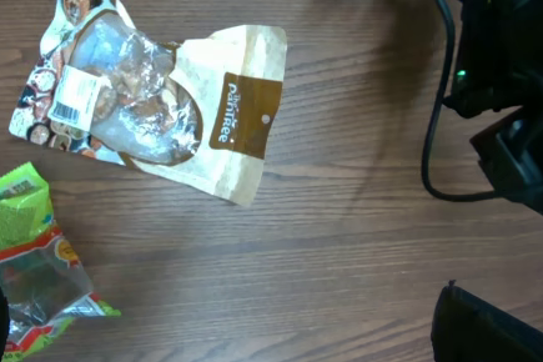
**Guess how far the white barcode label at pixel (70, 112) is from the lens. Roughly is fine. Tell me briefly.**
That's 0.34 metres.

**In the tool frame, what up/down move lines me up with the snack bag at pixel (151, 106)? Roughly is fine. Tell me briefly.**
It's 0.04 metres down in the gripper's frame.

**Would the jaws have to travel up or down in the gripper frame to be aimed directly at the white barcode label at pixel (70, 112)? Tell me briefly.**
Move down.

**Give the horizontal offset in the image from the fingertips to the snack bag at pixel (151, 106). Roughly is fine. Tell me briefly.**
0.06 metres left.

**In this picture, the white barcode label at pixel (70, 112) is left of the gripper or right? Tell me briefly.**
For the white barcode label at pixel (70, 112), it's left.

